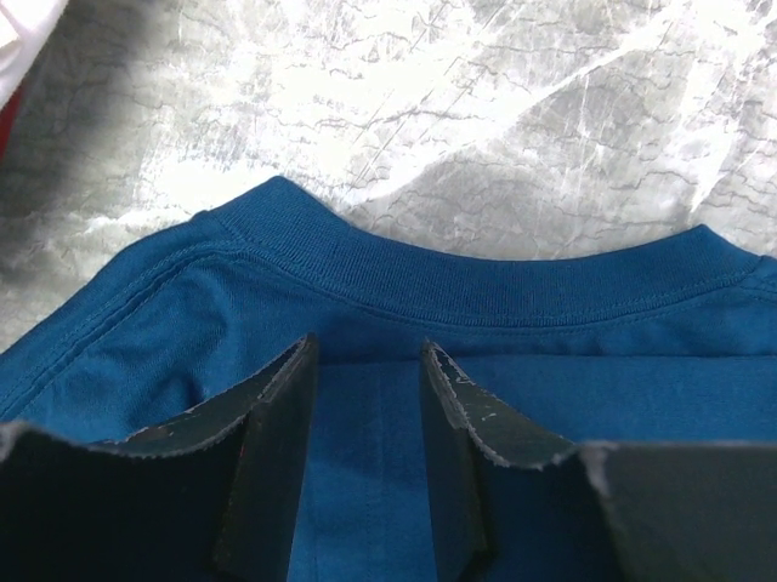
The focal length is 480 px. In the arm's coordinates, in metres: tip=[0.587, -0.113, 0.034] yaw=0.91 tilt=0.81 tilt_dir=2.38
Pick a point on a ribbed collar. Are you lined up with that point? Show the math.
Ribbed collar: at (381, 273)
Going straight down, the gripper lands at: (366, 345)
Gap right in the picture: about 0.004 m
Gap up in the picture: about 0.024 m
Picture right, in the arm's axes = (cos(yaw), sin(yaw)) = (cos(0.91), sin(0.91)) = (0.614, 0.790)
Picture up, in the arm's axes = (-sin(yaw), cos(yaw)) = (-0.790, 0.614)
Move = gap right * picture right + gap up * picture up = 0.004 * (0.614, 0.790) + 0.024 * (-0.790, 0.614) = (-0.017, 0.018) m
Goal = tip + move = (0.587, -0.113) + (-0.017, 0.018) = (0.570, -0.095) m
Distance to move = sqrt((-0.017)^2 + 0.018^2) = 0.025 m
Lined up (within 0.02 m)? 0.025 >= 0.02, so no
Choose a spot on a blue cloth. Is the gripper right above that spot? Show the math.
Blue cloth: at (646, 342)
Going straight down, the gripper lands at: (366, 345)
Gap right in the picture: about 0.097 m
Gap up in the picture: about 0.001 m
Picture right, in the arm's axes = (cos(yaw), sin(yaw)) = (cos(0.91), sin(0.91)) = (0.614, 0.790)
Picture up, in the arm's axes = (-sin(yaw), cos(yaw)) = (-0.790, 0.614)
Move = gap right * picture right + gap up * picture up = 0.097 * (0.614, 0.790) + 0.001 * (-0.790, 0.614) = (0.059, 0.077) m
Goal = tip + move = (0.587, -0.113) + (0.059, 0.077) = (0.646, -0.036) m
Distance to move = sqrt(0.059^2 + 0.077^2) = 0.097 m
Lined up (within 0.02 m)? 0.097 >= 0.02, so no
